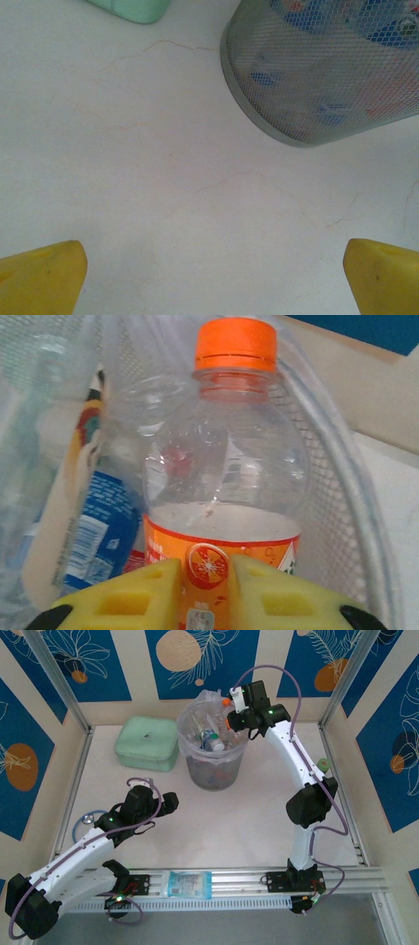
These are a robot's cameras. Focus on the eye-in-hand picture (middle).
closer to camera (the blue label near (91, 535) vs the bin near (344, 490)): The bin.
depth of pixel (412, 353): 12.2 inches.
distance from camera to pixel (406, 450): 17.1 inches.
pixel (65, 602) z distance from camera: 2.5 inches.
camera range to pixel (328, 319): 12.4 inches.
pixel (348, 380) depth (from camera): 14.7 inches.
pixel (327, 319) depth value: 12.4 inches.
